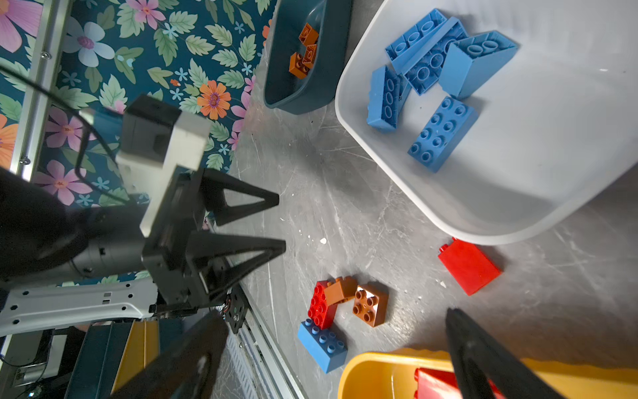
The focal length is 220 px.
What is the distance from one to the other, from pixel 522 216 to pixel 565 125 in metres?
0.073

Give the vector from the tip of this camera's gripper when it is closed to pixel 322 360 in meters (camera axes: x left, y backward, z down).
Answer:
(0.013, -0.172, 0.138)

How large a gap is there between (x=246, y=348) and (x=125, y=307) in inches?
8.60

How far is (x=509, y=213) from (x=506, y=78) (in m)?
0.118

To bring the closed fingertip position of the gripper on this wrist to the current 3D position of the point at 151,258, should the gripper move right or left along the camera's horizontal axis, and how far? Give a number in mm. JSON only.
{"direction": "left", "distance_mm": 133}

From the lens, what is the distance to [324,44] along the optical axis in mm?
329

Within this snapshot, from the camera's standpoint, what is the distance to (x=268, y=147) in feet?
1.736

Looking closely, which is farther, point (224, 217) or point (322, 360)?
point (322, 360)

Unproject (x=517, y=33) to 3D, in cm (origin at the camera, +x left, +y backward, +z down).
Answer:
(-16.3, -19.8, -13.3)

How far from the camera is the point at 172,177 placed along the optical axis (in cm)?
15.2

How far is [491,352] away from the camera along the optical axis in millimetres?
69

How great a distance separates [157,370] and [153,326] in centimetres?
84.6

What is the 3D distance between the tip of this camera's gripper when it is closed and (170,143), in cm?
14.3

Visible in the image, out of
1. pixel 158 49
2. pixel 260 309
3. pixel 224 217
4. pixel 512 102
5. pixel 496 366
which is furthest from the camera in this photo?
pixel 158 49

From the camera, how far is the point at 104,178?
58.9 cm

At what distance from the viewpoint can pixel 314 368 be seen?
12.39 inches

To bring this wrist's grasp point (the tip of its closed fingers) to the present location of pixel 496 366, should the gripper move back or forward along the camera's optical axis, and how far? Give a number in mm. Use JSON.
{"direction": "back", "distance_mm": 30}

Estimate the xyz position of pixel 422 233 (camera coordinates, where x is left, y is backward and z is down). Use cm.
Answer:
(-9.5, -24.0, 4.1)

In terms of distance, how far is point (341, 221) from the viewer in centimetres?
32.4

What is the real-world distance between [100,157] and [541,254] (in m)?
0.871

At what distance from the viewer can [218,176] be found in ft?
0.752

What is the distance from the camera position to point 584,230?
0.158 m

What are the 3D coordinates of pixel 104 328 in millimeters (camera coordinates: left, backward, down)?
(637, -617, 351)

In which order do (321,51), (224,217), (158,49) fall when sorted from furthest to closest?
(158,49)
(321,51)
(224,217)

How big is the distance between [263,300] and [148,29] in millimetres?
678

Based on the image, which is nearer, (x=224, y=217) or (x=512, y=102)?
(x=512, y=102)

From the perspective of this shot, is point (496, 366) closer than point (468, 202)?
Yes
